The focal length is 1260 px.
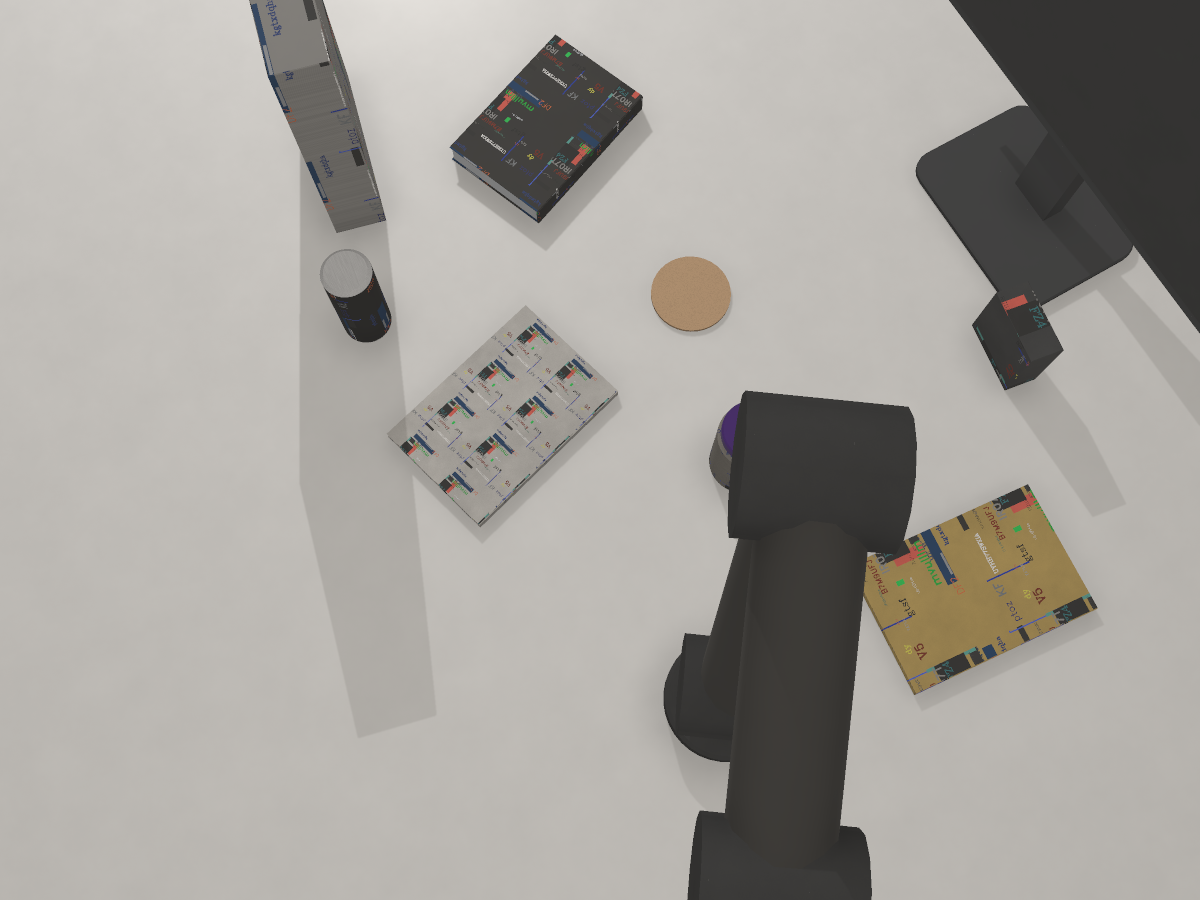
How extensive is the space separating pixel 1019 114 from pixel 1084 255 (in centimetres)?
18.7

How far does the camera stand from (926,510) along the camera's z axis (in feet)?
4.408

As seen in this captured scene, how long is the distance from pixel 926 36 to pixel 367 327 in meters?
0.750

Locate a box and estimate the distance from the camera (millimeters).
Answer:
(319, 107), 1196 millimeters

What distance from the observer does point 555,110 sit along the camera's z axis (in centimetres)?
144.6

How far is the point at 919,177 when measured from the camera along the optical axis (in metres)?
1.445

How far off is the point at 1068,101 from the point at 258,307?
88.1cm

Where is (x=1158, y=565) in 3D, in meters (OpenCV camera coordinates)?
(0.587, 0.121, 1.328)

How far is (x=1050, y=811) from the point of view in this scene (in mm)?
1257

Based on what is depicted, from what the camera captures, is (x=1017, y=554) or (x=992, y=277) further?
(x=992, y=277)

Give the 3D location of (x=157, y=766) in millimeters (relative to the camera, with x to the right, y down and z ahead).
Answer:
(-443, 317, 1266)

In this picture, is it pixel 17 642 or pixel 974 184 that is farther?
pixel 974 184

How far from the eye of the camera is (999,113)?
1478 mm

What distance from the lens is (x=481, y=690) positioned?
128.9 cm

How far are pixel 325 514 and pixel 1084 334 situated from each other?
0.853 metres

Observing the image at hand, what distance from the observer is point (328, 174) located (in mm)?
1311

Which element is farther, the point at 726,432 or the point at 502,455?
the point at 502,455

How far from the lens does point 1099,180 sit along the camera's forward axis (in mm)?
1279
